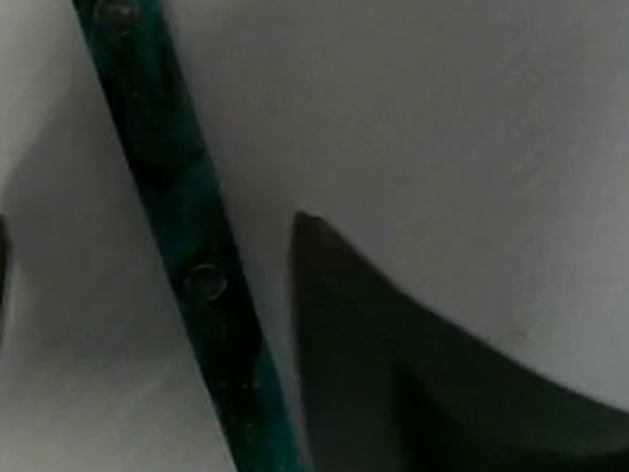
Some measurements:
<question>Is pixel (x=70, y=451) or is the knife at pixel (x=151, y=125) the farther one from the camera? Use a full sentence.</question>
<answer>Of the two, pixel (x=70, y=451) and the knife at pixel (x=151, y=125), the farther is pixel (x=70, y=451).</answer>
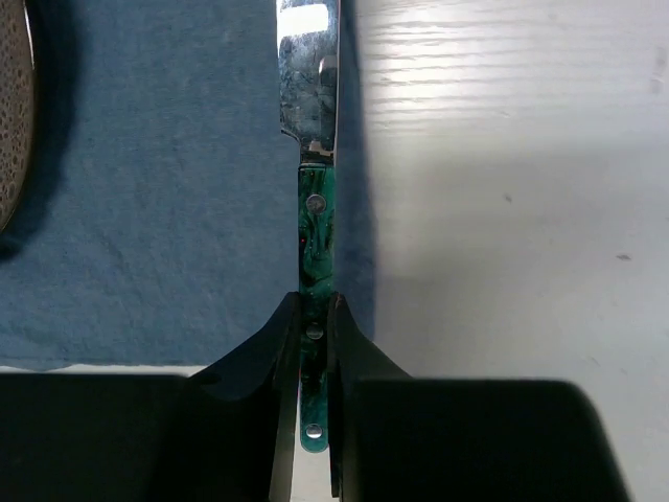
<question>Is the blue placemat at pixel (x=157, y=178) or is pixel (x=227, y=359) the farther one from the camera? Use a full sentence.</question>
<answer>Of the two, the blue placemat at pixel (x=157, y=178) and pixel (x=227, y=359), the farther is the blue placemat at pixel (x=157, y=178).</answer>
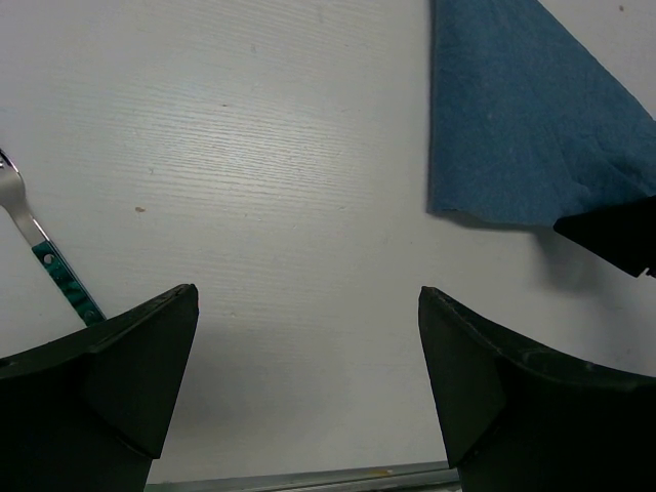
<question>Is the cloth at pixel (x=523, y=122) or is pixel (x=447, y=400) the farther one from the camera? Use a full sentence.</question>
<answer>Of the two, the cloth at pixel (x=523, y=122) and pixel (x=447, y=400), the farther is the cloth at pixel (x=523, y=122).</answer>
